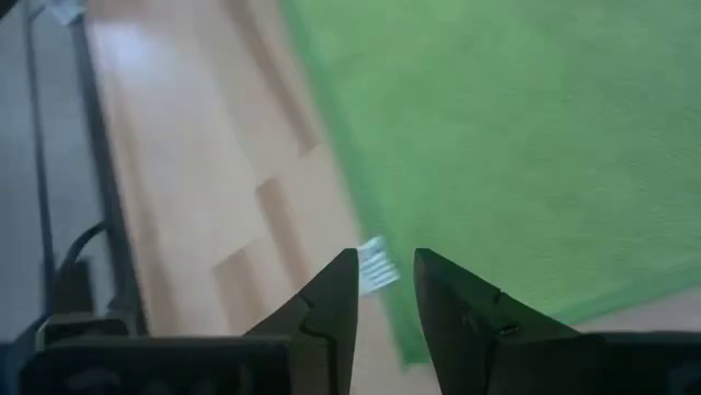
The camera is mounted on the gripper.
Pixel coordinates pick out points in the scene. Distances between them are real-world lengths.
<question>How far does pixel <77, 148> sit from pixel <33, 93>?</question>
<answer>~0.111 m</answer>
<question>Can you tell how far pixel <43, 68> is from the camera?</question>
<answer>~0.333 m</answer>
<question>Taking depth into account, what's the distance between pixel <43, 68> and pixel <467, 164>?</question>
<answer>~0.401 m</answer>
